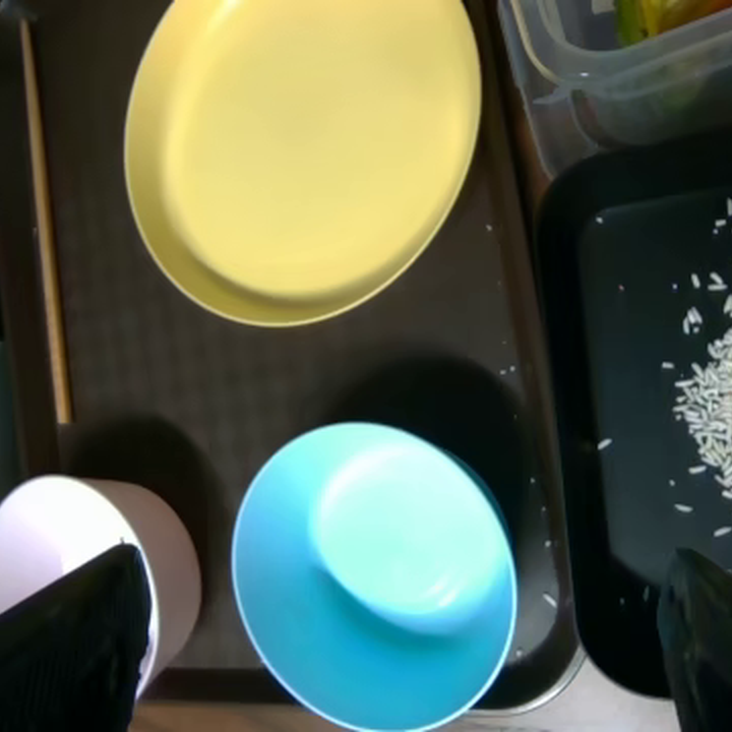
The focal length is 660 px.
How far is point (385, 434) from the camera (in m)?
0.259
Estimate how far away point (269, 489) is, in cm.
27.8
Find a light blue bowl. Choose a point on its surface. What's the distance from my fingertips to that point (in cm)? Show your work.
Where the fingertips would meet: pixel (395, 605), depth ~ 9.5 cm
Light blue bowl: pixel (373, 570), depth ~ 29.6 cm
Ahead = object depth - fingertip depth = 29.6 - 9.5 = 20.1 cm
Right of the fingertips ~ -1.0 cm
Down from the fingertips ~ 5.8 cm
Straight-line distance = sqrt(ahead**2 + right**2 + down**2) = sqrt(20.1**2 + (-1.0)**2 + 5.8**2) = 20.9 cm
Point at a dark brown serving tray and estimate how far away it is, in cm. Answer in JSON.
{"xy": [202, 389], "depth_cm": 33.9}
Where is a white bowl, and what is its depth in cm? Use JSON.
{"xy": [66, 517], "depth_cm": 34.0}
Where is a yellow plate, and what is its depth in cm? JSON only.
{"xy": [306, 108], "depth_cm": 31.3}
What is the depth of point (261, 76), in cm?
32.2
